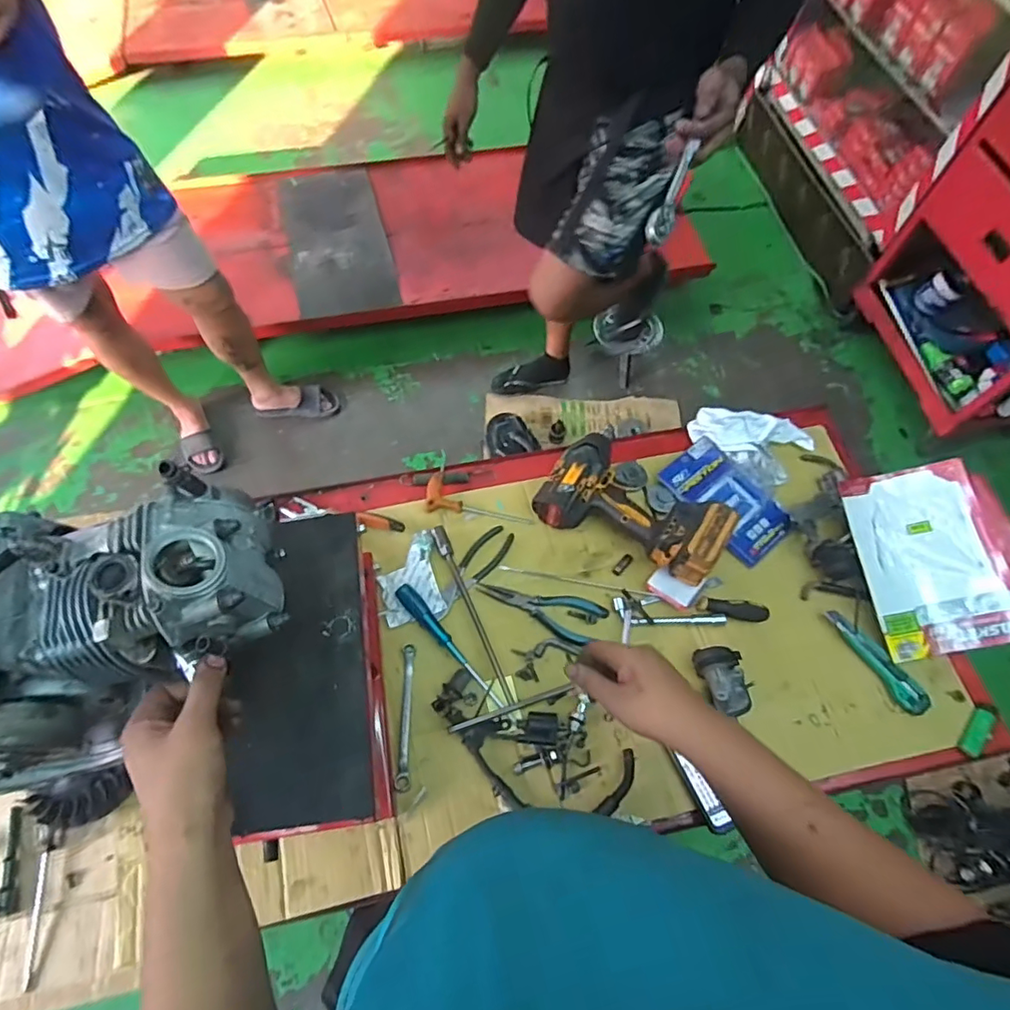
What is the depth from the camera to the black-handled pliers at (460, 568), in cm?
82.0
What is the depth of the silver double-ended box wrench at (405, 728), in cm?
74.0
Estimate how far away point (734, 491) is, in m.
0.858
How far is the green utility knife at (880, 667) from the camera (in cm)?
77.0
